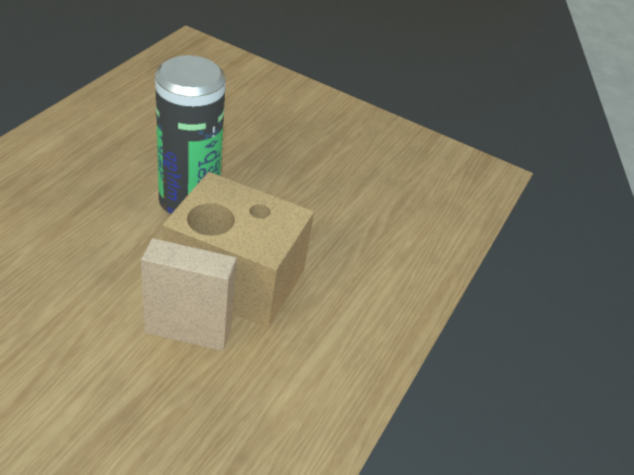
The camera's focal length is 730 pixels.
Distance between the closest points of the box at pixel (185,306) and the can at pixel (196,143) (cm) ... 10.1
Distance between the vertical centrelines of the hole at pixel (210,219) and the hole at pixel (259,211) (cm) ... 3.8
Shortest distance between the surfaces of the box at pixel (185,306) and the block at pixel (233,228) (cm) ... 1.4
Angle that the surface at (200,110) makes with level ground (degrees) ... 90
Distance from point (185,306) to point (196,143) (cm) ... 13.6
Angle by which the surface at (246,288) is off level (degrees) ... 90
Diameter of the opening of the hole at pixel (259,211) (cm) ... 1.6
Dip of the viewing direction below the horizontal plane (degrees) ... 44
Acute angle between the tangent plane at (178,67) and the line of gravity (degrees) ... 90
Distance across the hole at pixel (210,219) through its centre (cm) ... 3.5
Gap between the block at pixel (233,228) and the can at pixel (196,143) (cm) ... 1.3
